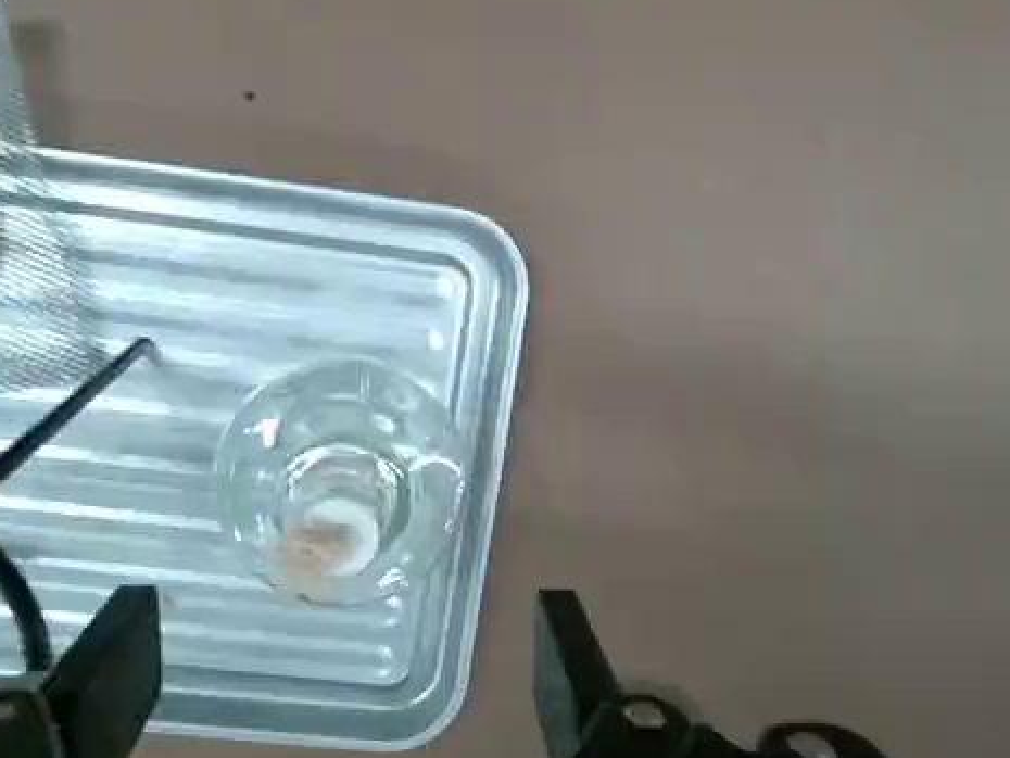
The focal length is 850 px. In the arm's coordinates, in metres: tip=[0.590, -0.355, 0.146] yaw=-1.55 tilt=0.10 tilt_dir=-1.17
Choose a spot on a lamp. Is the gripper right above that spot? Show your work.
Lamp: at (331, 496)
Where the gripper would land: (345, 526)
Error right in the picture ≈ -0.004 m
Error up in the picture ≈ 0.005 m
Picture right, in the arm's axes = (cos(yaw), sin(yaw)) = (cos(-1.55), sin(-1.55)) = (0.021, -1.000)
Picture up, in the arm's axes = (-sin(yaw), cos(yaw)) = (1.000, 0.021)
Move = error right * picture right + error up * picture up = -0.004 * (0.021, -1.000) + 0.005 * (1.000, 0.021) = (0.005, 0.004) m
New position = tip + move = (0.590, -0.355) + (0.005, 0.004) = (0.595, -0.351) m
Distance to move = sqrt(0.005^2 + 0.004^2) = 0.006 m
Lined up (within 0.02 m)? 0.006 < 0.02, so yes
